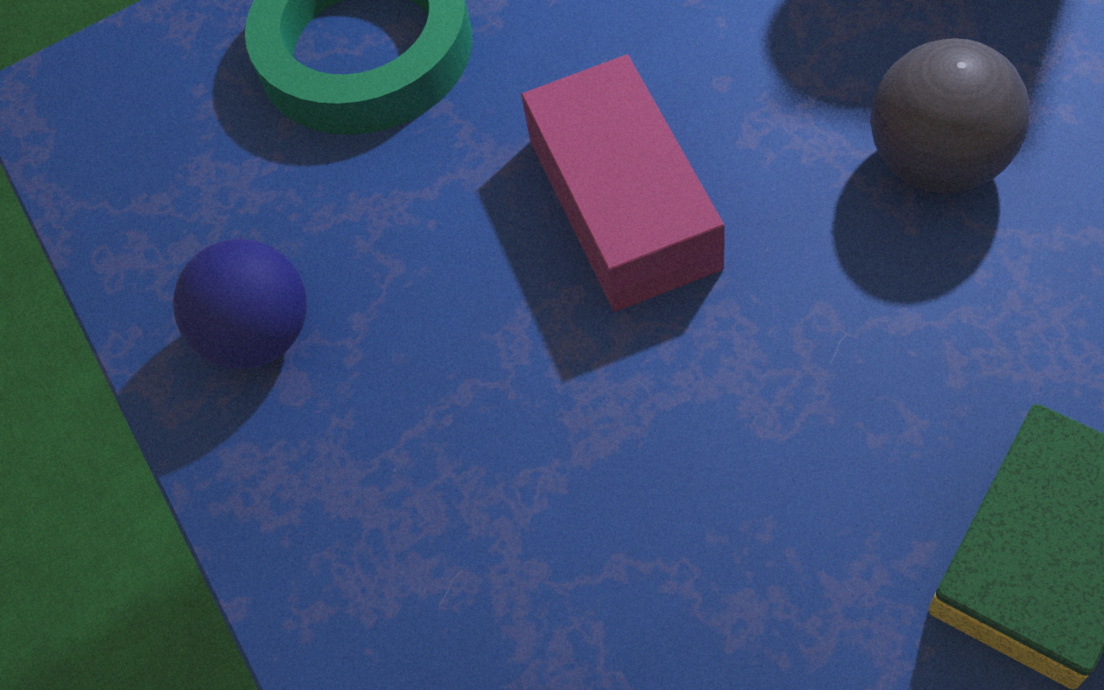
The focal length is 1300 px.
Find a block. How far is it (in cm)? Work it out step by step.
Position in the image: (624, 183)
Opposite edges: (574, 74), (677, 286)
Apparent size = √((677 − 574)² + (286 − 74)²) = 236 px
Physical size ≈ 11.2 cm
Distance from the camera = focal length × physical size / apparent size = 1300 × 11.2 / 236 = 61.7 cm
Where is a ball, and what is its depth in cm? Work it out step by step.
Position in the image: (950, 116)
Opposite edges: (878, 151), (1021, 79)
Apparent size = √((1021 − 878)² + (151 − 79)²) = 160 px
Physical size ≈ 6.5 cm
Distance from the camera = focal length × physical size / apparent size = 1300 × 6.5 / 160 = 52.8 cm
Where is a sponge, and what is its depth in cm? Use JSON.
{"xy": [1037, 553], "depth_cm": 48.0}
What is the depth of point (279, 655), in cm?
51.9
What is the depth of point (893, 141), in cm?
55.8
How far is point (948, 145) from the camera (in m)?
0.544
